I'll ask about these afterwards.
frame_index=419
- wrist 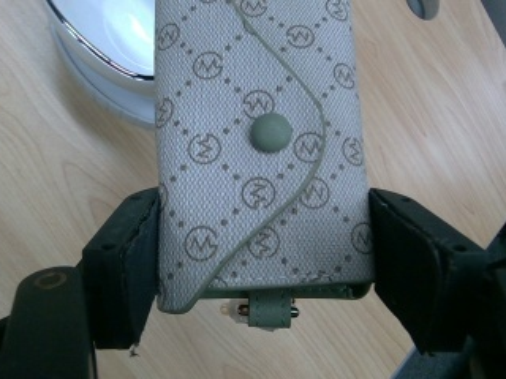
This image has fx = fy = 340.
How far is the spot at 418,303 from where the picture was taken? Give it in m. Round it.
0.07 m.
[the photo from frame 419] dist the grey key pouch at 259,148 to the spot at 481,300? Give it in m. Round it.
0.05 m.
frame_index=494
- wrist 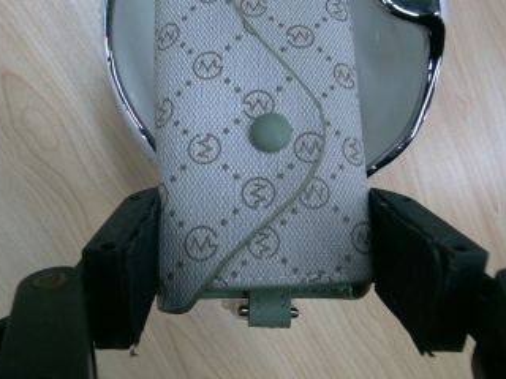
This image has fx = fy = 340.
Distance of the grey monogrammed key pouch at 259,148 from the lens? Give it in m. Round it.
0.08 m.
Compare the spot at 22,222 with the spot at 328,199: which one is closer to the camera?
The spot at 328,199.
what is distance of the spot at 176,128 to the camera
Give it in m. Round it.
0.08 m.
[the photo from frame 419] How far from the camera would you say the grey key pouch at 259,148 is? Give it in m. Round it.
0.08 m.
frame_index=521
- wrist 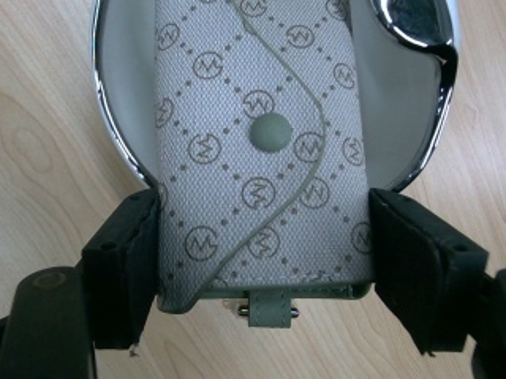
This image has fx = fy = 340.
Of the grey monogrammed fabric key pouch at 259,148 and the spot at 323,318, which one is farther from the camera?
The spot at 323,318.
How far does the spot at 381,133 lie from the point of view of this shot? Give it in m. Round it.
0.14 m.
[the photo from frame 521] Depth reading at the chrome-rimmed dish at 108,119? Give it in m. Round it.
0.12 m.
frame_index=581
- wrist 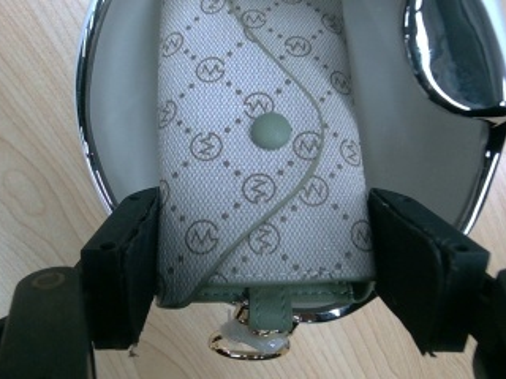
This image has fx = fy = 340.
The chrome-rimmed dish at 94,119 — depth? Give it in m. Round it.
0.10 m.
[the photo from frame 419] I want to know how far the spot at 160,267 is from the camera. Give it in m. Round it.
0.08 m.
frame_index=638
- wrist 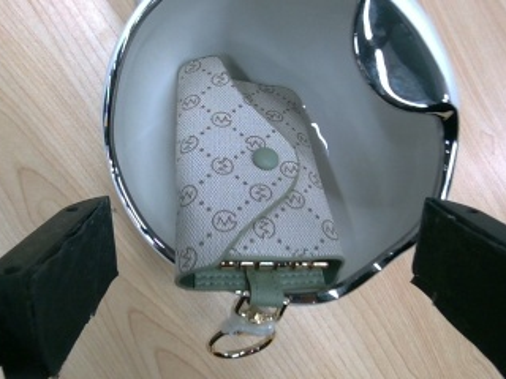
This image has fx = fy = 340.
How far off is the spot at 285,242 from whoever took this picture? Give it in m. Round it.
0.12 m.
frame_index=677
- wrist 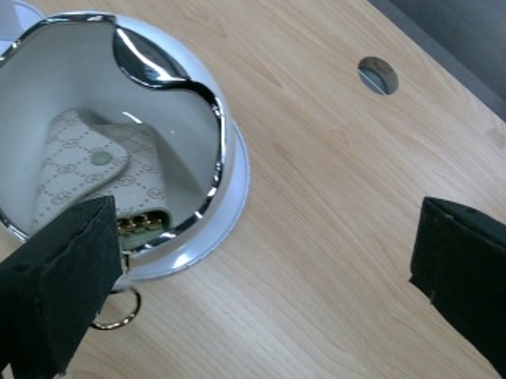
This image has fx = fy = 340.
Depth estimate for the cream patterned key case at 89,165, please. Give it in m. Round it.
0.17 m.
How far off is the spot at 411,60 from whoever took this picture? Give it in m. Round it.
0.39 m.
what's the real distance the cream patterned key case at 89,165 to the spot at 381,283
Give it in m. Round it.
0.24 m.
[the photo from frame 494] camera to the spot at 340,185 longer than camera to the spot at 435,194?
No.
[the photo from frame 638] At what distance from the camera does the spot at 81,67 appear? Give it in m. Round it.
0.19 m.
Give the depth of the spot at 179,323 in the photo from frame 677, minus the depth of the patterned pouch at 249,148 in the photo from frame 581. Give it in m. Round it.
0.15 m.
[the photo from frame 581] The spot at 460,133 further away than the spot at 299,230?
Yes.
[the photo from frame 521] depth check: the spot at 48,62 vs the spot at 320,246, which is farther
The spot at 48,62.
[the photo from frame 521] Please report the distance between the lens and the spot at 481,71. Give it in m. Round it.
0.28 m.
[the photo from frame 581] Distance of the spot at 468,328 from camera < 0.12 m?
Yes.
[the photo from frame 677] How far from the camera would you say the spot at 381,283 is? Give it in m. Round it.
0.29 m.
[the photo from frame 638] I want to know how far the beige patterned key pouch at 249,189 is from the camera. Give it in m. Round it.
0.13 m.
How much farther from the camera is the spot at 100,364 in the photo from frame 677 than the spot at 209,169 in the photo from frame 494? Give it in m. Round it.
0.13 m.
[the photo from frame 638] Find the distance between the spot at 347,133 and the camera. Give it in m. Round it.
0.16 m.
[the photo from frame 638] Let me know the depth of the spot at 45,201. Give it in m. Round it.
0.18 m.
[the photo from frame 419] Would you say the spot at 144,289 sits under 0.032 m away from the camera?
No.
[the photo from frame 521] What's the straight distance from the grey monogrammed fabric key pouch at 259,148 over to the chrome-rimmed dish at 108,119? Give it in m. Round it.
0.07 m.
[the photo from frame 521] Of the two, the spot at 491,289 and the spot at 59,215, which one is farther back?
The spot at 59,215.
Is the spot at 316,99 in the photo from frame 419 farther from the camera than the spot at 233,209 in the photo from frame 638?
No.
